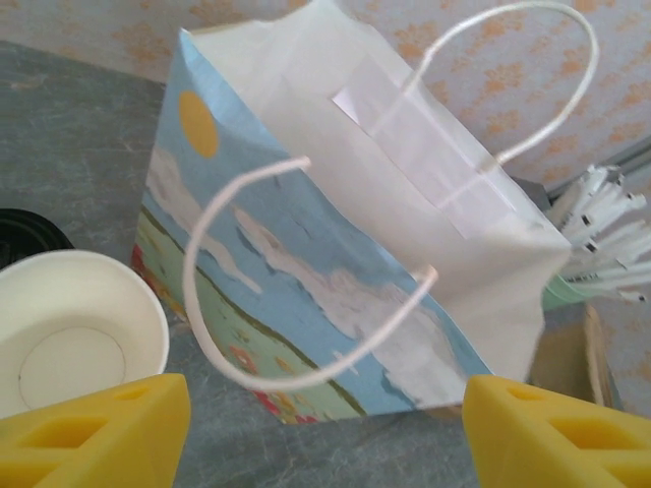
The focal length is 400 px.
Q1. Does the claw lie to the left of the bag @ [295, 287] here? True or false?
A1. False

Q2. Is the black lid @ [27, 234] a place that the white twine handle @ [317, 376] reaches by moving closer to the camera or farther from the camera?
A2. Farther

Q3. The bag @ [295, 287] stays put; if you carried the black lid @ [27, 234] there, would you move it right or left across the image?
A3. Right

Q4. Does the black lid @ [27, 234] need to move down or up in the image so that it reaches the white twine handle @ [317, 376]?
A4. Down

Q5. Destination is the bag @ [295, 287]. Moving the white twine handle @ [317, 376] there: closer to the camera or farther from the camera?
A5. Farther

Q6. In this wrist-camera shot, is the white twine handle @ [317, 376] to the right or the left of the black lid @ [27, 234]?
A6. Right

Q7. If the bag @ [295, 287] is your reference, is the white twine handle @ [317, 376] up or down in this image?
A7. Down

